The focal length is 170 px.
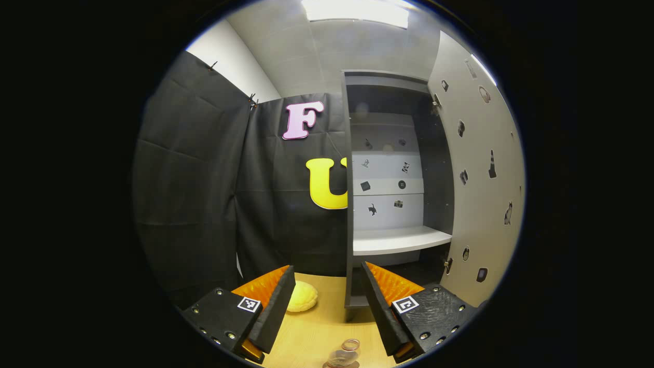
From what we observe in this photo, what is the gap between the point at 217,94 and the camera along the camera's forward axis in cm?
85.8

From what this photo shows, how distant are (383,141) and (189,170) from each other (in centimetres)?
107.3

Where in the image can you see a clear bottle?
(345, 354)

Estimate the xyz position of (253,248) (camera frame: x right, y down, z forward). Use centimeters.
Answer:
(-48.0, 47.6, 92.2)

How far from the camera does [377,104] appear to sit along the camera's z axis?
0.61 meters

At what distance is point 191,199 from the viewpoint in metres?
0.70

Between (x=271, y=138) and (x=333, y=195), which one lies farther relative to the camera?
(x=271, y=138)

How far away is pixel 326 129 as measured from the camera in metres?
1.03

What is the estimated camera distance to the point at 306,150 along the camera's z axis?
100.9 cm

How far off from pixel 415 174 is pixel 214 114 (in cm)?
134.2

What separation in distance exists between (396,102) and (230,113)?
3.917 ft

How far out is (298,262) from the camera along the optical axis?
0.86 m

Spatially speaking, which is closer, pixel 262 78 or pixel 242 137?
pixel 242 137

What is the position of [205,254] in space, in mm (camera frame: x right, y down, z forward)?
(-730, 476, 694)

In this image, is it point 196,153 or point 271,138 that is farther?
point 271,138

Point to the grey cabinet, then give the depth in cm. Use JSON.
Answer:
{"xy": [390, 168], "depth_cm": 69.4}

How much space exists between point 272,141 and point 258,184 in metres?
0.36

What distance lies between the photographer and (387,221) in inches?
26.43

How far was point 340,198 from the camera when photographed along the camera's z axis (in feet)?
2.85

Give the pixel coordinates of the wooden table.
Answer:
(320, 329)
